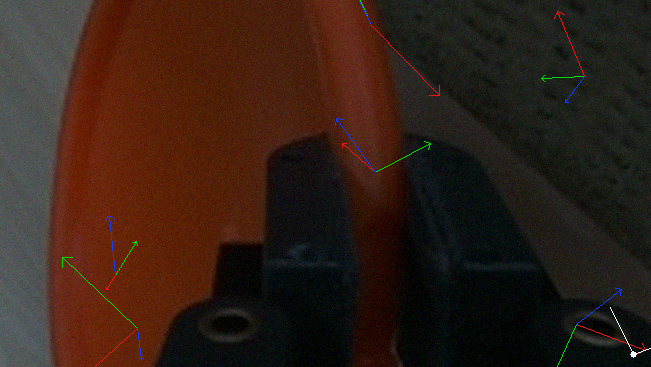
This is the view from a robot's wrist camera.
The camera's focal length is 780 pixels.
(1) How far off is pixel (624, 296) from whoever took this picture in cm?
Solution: 26.0 centimetres
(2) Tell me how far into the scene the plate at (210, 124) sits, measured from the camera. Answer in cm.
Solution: 19.7 centimetres
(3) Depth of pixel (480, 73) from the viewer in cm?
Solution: 26.3 centimetres
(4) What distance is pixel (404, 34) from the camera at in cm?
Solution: 28.7 centimetres
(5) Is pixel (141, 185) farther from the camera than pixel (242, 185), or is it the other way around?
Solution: Pixel (141, 185)
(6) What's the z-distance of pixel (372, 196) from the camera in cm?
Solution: 9.1 centimetres
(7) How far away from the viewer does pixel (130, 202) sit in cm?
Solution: 22.3 centimetres
